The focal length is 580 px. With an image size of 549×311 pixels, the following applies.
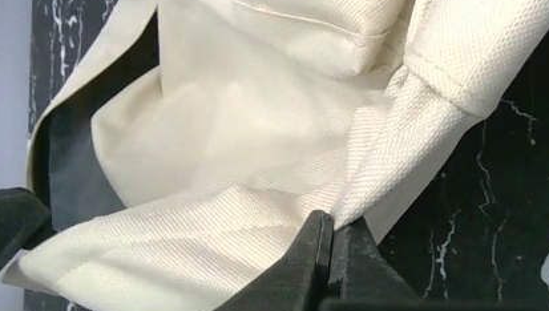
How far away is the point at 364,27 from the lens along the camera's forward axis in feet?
0.575

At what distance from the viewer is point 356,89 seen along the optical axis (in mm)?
208

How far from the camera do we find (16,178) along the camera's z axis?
69.6 centimetres

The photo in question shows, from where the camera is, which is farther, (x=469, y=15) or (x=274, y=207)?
(x=274, y=207)

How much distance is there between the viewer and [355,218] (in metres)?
0.131

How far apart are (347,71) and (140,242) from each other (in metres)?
0.086

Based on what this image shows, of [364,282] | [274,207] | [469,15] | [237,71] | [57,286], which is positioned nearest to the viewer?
[364,282]

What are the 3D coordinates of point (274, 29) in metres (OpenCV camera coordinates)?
(0.001, -0.046, 0.214)

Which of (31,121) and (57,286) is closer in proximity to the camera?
(57,286)

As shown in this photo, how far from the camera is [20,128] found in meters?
0.691

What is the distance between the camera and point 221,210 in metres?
0.179

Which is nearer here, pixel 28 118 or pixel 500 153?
pixel 500 153

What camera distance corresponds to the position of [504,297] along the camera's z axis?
0.804ft

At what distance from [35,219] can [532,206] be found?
201 millimetres

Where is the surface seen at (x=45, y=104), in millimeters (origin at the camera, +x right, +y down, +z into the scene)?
(-224, -51, 616)

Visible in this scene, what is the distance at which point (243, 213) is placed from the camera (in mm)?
175

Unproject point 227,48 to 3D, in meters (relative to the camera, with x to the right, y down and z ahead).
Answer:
(-0.020, -0.049, 0.272)

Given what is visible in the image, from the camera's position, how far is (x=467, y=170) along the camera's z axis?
259mm

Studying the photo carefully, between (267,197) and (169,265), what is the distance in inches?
1.42

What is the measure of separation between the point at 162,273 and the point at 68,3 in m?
0.458

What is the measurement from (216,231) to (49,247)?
76mm

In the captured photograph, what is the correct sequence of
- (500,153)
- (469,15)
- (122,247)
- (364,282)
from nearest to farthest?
(364,282), (469,15), (122,247), (500,153)

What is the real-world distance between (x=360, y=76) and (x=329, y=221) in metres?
0.071
